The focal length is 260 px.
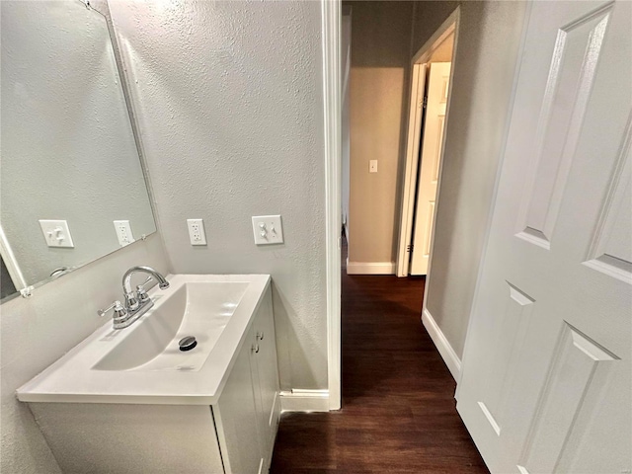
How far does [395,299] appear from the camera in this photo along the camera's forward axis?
8.34ft

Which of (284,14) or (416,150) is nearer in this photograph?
(284,14)

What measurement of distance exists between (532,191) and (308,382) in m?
1.32

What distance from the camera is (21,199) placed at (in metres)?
0.68

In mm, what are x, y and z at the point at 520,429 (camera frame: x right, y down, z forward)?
(745, 699, 939)

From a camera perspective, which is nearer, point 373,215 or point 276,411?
point 276,411

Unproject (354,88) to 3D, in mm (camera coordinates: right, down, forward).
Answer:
(366, -1432, 2488)

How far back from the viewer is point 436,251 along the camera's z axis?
75.7 inches

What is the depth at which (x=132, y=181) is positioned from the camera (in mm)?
1046

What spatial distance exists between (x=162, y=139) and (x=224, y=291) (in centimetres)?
68

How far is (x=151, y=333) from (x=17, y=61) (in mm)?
860

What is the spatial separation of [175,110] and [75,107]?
11.8 inches

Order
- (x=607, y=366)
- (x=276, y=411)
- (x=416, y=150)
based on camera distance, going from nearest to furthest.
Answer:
(x=607, y=366), (x=276, y=411), (x=416, y=150)

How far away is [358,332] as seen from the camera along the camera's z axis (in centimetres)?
210

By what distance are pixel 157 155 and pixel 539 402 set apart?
5.50ft

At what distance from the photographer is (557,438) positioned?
0.79 m

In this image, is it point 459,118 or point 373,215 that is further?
point 373,215

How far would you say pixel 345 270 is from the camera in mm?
3262

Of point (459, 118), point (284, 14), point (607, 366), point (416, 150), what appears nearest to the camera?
point (607, 366)

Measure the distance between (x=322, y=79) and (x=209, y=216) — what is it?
72 centimetres

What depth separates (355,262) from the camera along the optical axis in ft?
10.1

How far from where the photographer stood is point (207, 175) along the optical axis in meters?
1.08

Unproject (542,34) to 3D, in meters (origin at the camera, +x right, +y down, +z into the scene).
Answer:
(0.70, -0.63, 0.80)
